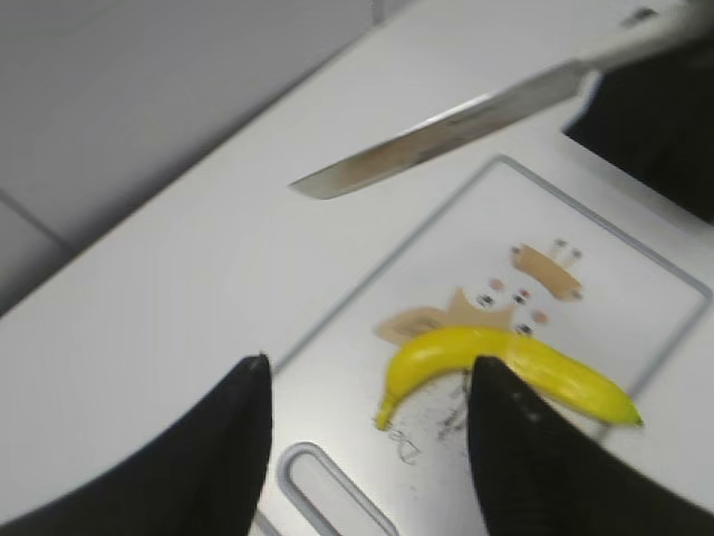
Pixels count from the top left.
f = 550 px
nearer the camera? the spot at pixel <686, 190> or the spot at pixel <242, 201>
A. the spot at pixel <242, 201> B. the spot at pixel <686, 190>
B. the spot at pixel <686, 190>
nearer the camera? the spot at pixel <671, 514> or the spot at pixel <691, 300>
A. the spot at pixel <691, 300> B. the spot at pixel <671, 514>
B. the spot at pixel <671, 514>
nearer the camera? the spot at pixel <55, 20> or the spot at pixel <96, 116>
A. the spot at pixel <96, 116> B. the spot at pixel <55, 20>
B. the spot at pixel <55, 20>
